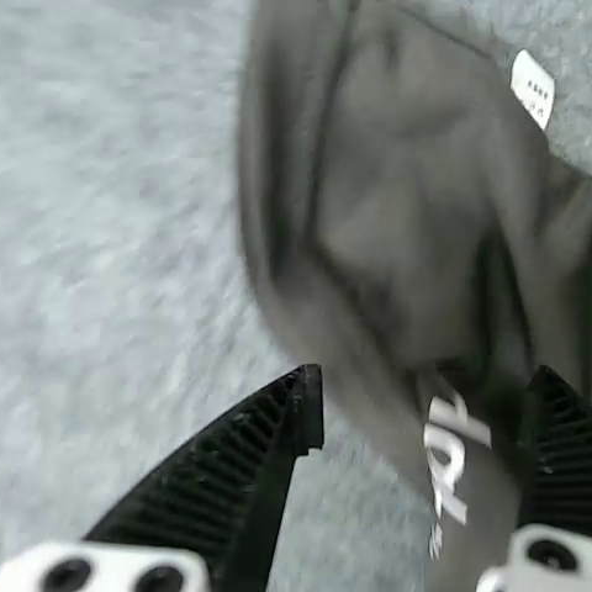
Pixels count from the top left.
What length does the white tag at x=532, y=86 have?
1.5 cm
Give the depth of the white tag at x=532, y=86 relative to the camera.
13.4 cm
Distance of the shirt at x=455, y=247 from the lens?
13.9 cm
